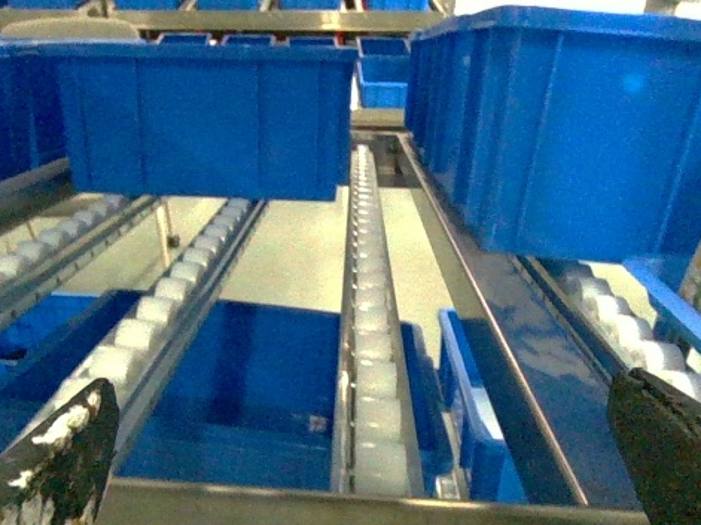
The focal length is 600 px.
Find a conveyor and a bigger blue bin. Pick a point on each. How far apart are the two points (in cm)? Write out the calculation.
Conveyor: pixel (366, 324), depth ≈ 42.4 cm
Bigger blue bin: pixel (587, 131), depth ≈ 40.6 cm
Offset across the image ≈ 20.0 cm
Depth offset = 42.4 − 40.6 = 1.8 cm
Total distance = √(offset across the image² + depth offset²) = √(20.0² + 1.8²) = 20.1 cm
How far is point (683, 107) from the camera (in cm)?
39.8
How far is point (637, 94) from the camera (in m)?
0.395
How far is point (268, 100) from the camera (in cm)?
66.3
